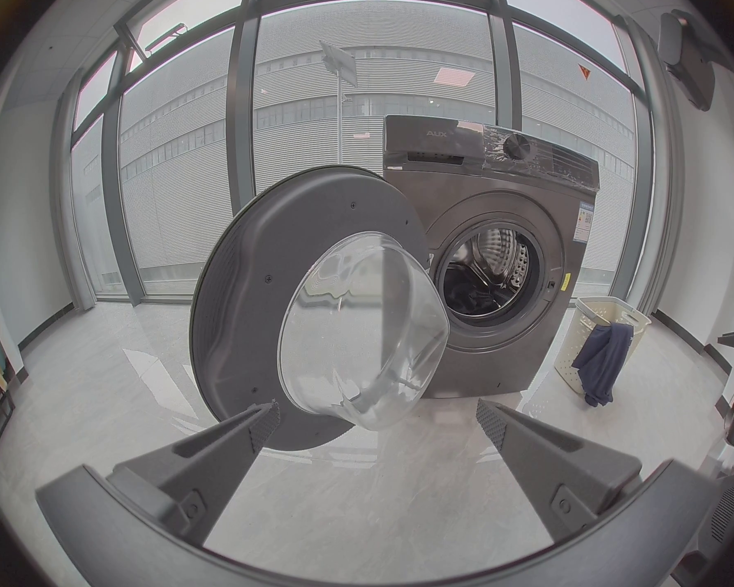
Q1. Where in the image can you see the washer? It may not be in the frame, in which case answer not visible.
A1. column 505, row 187

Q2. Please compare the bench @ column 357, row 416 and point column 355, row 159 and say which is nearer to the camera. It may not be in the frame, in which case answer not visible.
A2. not visible

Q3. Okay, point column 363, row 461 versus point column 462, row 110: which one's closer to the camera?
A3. Point column 363, row 461

